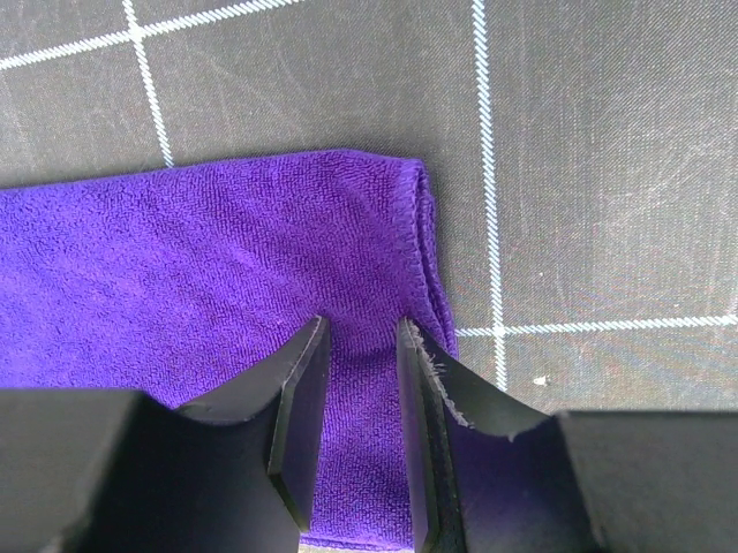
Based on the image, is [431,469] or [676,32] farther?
[676,32]

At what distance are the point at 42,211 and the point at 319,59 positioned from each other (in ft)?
0.367

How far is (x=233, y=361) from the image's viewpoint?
0.166 metres

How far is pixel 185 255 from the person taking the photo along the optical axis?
0.155m

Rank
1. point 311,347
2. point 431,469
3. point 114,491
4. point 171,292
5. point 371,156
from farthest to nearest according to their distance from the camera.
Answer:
point 171,292 → point 371,156 → point 311,347 → point 431,469 → point 114,491

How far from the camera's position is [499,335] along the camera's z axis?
0.150 metres

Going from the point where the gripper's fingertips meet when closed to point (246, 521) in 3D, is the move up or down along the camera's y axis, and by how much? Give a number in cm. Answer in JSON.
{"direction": "down", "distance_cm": 1.7}

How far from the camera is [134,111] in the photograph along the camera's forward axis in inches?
5.87

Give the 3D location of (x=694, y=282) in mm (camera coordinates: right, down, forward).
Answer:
(96, 2, 132)

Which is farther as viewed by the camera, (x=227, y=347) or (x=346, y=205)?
(x=227, y=347)

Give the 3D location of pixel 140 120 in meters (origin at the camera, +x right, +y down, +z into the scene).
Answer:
(-0.077, -0.052, 0.150)

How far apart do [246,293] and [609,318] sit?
0.119 meters

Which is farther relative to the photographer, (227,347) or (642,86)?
(227,347)

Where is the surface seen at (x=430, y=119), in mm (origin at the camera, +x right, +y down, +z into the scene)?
(18, -46, 132)

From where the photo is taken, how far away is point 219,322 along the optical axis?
16.2cm

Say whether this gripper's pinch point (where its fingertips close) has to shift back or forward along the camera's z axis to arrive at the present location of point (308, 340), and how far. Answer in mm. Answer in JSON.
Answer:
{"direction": "back", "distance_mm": 32}

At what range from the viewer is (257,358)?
164 millimetres

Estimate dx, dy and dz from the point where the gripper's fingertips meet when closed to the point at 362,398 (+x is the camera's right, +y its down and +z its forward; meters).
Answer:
(0.000, 0.025, 0.010)

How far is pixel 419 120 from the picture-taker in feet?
0.436

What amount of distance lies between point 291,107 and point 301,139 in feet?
0.033

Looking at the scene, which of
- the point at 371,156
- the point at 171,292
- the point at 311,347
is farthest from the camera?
the point at 171,292

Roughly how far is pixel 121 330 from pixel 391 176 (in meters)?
0.120

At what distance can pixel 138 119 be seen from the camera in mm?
150

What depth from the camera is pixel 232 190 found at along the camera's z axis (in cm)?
14.4

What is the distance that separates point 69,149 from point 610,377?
0.202m

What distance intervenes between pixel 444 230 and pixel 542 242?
30 millimetres

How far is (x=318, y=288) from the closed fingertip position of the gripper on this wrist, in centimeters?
2.0
